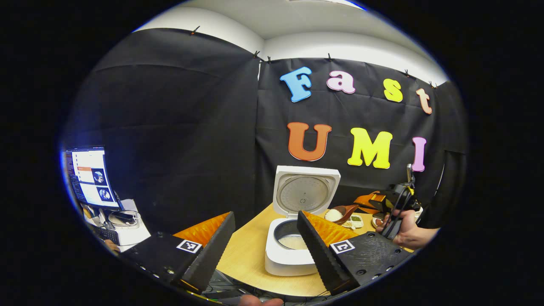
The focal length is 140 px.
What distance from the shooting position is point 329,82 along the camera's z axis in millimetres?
824

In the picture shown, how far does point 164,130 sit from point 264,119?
710mm

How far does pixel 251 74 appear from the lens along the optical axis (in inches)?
36.27

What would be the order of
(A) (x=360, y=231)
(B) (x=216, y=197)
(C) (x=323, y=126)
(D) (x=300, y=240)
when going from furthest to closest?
(C) (x=323, y=126) > (B) (x=216, y=197) > (A) (x=360, y=231) > (D) (x=300, y=240)

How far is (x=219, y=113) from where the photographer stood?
75.7cm

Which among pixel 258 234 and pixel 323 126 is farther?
pixel 323 126

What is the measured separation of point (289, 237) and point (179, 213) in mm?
610

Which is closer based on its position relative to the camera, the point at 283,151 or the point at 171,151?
the point at 171,151

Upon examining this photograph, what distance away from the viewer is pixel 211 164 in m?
0.753

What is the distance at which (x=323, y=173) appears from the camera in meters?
0.405

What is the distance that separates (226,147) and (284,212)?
573 millimetres

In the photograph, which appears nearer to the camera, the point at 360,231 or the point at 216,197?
the point at 360,231

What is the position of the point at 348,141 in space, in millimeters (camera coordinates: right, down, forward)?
(526, -101, 813)

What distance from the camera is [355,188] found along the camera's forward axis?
0.788 m

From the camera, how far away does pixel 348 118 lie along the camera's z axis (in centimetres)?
80.6

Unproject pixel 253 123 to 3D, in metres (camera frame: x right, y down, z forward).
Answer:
(-0.135, -0.266, 0.996)

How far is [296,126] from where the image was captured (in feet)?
3.126

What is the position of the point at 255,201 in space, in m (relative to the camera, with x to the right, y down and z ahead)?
(-0.132, 0.446, 1.070)

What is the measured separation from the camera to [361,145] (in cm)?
77.4

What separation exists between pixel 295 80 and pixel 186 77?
799 millimetres

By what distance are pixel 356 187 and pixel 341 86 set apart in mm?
835

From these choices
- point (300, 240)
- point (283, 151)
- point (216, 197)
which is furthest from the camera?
point (283, 151)

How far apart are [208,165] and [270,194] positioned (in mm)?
539
